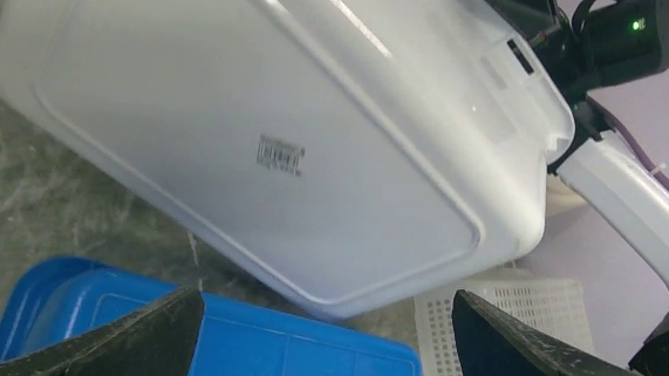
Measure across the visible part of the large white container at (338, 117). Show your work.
Physical size ≈ 43.2 cm
Opposite edges: (59, 138), (571, 138)
Size in pixels = 571 - 59 = 512 px
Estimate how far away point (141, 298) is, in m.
0.324
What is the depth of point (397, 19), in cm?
28.1
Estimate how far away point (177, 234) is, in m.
0.480
